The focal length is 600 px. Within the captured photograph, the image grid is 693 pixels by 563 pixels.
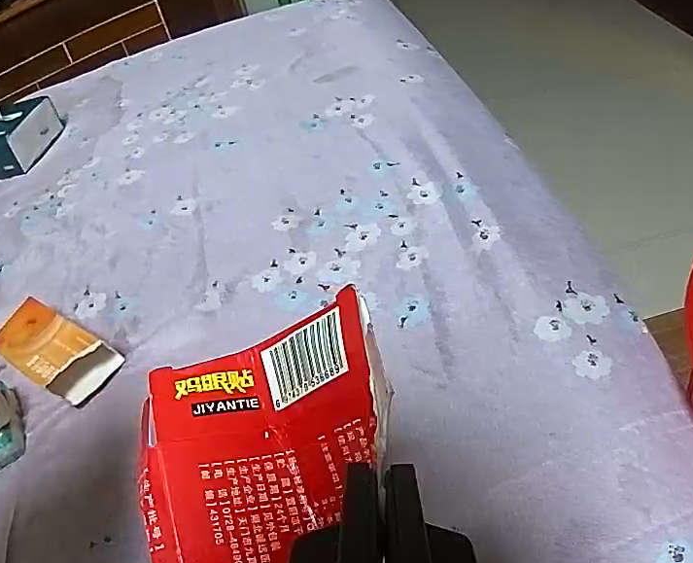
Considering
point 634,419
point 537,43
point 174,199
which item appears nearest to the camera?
point 634,419

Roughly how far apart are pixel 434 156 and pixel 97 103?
45.6 centimetres

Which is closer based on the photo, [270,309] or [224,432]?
[224,432]

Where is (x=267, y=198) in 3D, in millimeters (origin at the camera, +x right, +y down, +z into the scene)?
(-58, -61, 432)

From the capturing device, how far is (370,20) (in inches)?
25.19

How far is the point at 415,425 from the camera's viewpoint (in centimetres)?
27.5

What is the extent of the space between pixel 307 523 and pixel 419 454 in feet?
0.455

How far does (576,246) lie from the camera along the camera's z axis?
13.04 inches

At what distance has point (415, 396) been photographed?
0.286m

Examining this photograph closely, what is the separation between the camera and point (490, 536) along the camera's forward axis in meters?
0.226

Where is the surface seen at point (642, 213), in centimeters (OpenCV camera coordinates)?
(76.2, -18.6, 140.4)

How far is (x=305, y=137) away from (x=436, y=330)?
0.786ft

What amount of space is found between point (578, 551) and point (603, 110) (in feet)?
6.005

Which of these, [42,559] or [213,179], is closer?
[42,559]

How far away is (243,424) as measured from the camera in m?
0.148

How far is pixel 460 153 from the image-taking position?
0.416m

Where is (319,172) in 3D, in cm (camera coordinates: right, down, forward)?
(-2.1, -8.2, 44.3)

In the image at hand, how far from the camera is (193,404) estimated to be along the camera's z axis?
0.150m

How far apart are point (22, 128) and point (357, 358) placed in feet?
1.927

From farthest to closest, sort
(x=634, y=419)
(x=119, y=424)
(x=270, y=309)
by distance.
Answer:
(x=270, y=309) → (x=119, y=424) → (x=634, y=419)

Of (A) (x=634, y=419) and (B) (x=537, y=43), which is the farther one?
(B) (x=537, y=43)

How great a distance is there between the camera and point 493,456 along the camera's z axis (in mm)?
252

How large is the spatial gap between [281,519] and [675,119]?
1950 mm
